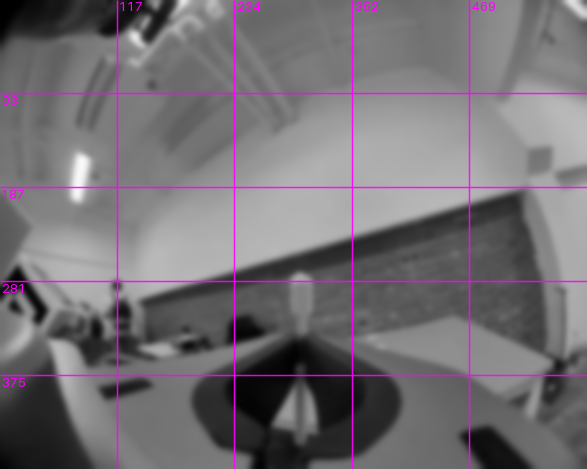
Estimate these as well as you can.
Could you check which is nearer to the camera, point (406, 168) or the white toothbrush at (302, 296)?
the white toothbrush at (302, 296)

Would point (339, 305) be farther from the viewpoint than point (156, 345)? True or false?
false

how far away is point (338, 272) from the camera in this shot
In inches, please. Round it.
47 inches

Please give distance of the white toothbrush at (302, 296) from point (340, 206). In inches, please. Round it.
45 inches

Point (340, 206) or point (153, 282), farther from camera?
point (153, 282)

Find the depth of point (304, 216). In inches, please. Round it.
50 inches

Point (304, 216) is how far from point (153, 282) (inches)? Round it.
112 inches

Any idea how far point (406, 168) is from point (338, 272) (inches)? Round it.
36 inches

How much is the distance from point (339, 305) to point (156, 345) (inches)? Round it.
86 inches

